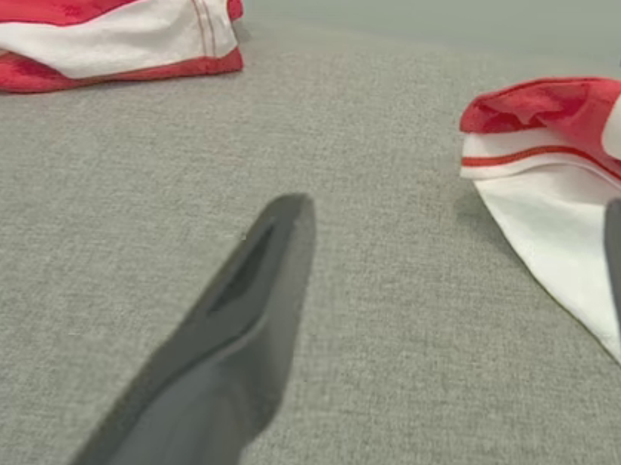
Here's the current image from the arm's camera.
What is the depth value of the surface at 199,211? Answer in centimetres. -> 28.5
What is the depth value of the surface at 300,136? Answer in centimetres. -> 32.6
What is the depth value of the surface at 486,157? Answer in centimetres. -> 26.2
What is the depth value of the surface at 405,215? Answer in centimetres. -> 28.3
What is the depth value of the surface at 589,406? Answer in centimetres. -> 21.4
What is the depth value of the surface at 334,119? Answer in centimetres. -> 34.0
